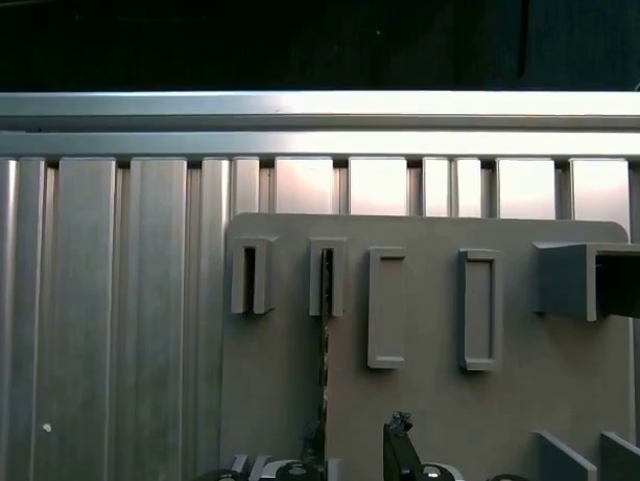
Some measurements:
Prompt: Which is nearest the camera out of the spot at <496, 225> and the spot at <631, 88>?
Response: spot at <496, 225>

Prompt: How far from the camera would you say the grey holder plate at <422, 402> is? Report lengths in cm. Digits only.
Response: 20.9

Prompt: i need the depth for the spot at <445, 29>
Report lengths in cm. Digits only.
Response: 106.3

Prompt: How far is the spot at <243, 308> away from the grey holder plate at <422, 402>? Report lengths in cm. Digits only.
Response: 10.3

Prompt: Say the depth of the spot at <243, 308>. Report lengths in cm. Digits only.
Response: 18.8

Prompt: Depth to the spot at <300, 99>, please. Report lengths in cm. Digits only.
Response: 22.0

